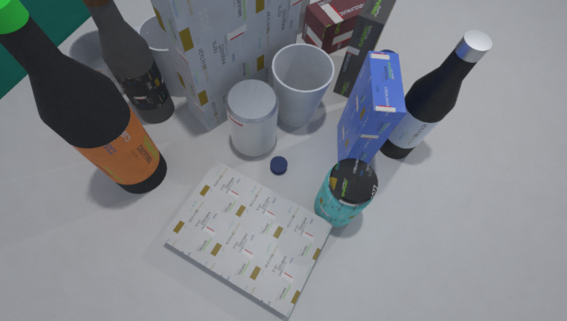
### Check: the cup at pixel (301, 75) nearer than 70 cm to camera?
1. Yes
2. No
1

### Check: the box at pixel (331, 23) nearer than 100 cm to camera?
1. No
2. Yes
2

### Check: the bottle at pixel (435, 95) nearer than 68 cm to camera?
1. Yes
2. No
1

### Check: the point at (130, 87) nearer than 30 cm to camera?
1. Yes
2. No
2

### Check: the point at (131, 222) nearer than 20 cm to camera?
1. Yes
2. No
2

### Check: the point at (532, 23) nearer than 31 cm to camera?
1. Yes
2. No
2

### Give me the depth of the point at (270, 281).
1. 40 cm
2. 69 cm
3. 119 cm
1

### What distance separates the point at (182, 1) from the camera?
1. 60 cm
2. 43 cm
3. 31 cm
4. 85 cm
3

